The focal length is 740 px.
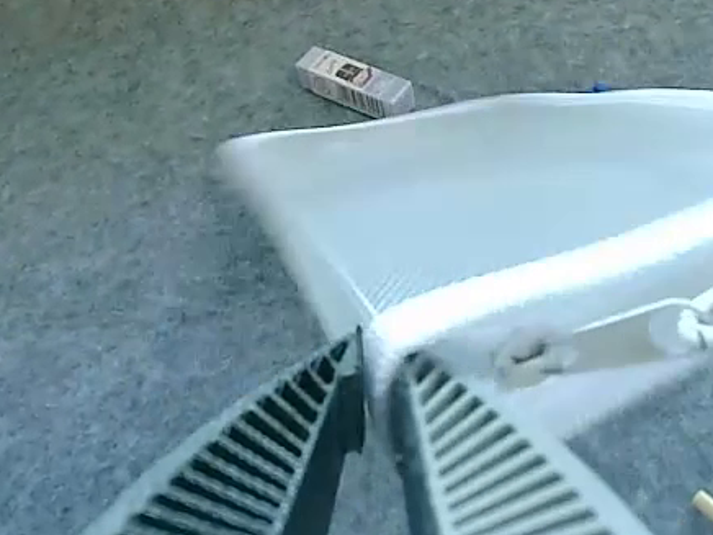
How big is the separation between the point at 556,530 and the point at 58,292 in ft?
0.910

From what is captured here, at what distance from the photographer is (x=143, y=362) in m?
0.292

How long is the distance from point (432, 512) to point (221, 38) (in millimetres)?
337

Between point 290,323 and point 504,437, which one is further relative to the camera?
point 290,323

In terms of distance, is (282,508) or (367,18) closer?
(282,508)

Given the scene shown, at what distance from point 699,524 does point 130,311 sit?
0.722ft

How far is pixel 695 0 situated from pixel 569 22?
0.058 meters

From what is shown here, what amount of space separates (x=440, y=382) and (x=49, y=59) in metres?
0.362

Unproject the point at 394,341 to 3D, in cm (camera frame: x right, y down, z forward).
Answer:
(0.7, 1.2, 12.6)

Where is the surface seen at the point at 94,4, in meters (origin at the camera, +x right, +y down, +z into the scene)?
(-0.149, -0.150, 0.424)

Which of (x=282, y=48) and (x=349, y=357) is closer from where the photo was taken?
(x=349, y=357)

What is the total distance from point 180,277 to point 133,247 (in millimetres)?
30

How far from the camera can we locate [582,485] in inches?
3.65

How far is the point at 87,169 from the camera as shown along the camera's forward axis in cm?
35.5

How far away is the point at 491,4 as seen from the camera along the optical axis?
0.358 metres

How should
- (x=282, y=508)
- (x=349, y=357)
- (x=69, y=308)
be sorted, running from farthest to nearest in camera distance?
(x=69, y=308)
(x=349, y=357)
(x=282, y=508)

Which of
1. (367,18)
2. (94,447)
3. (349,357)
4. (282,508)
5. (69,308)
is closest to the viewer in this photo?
(282,508)

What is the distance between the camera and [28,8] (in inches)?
17.13

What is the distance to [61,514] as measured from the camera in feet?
0.875

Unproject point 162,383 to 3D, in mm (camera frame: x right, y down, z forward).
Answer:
(-73, 44, 285)

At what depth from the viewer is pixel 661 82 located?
1.024ft

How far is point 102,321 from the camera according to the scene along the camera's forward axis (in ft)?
1.005

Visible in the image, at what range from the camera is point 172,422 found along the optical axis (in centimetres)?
27.5
